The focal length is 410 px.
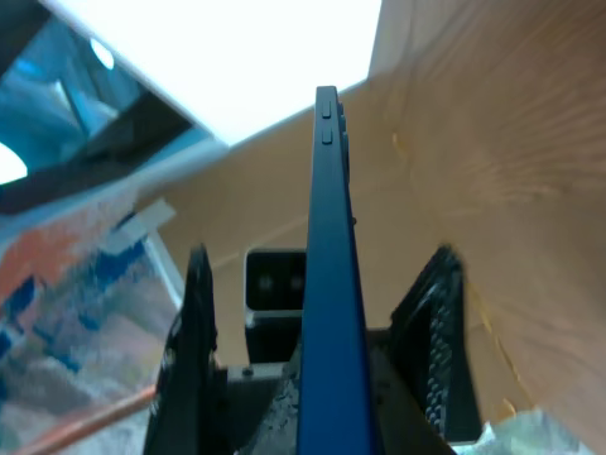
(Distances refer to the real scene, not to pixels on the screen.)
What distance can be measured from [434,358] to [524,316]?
590mm

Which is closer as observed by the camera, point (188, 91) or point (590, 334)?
point (590, 334)

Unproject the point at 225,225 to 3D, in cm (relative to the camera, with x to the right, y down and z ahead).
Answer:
(-17.1, -0.4, 92.5)

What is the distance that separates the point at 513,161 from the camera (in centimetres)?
45.2

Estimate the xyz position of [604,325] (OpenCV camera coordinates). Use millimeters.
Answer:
(329, 107, 427)

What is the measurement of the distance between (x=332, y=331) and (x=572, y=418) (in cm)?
79.5

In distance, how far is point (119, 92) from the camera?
67.2 cm

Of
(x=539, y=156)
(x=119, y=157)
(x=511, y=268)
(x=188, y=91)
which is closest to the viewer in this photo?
(x=539, y=156)

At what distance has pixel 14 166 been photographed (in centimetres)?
75.4

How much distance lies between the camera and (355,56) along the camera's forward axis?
2.558 feet

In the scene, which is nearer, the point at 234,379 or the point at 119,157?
the point at 234,379

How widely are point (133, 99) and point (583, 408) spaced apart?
871mm

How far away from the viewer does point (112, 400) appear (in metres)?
0.90

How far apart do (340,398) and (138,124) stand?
0.82 meters

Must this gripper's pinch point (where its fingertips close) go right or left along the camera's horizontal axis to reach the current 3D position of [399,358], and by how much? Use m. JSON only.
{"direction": "right", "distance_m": 0.041}

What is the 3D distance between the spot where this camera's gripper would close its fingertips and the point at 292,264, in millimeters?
152

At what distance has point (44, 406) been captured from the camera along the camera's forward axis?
35.52 inches

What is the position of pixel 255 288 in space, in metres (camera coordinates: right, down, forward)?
(-0.027, 0.035, 0.238)

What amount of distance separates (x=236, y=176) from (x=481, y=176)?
1.797 feet

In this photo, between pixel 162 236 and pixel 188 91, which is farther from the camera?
pixel 162 236

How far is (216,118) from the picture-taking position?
2.660 ft

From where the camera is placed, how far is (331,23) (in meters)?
0.63

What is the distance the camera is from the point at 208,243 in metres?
0.92

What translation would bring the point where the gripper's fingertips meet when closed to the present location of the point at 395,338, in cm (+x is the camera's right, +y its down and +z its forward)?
(4.0, 1.9, 10.1)

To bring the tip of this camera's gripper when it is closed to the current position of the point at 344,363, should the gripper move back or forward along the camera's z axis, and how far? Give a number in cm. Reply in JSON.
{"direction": "back", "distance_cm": 2.6}

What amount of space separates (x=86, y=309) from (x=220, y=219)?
345mm

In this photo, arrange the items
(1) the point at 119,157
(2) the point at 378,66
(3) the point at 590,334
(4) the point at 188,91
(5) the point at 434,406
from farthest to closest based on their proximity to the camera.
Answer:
(1) the point at 119,157, (2) the point at 378,66, (4) the point at 188,91, (3) the point at 590,334, (5) the point at 434,406
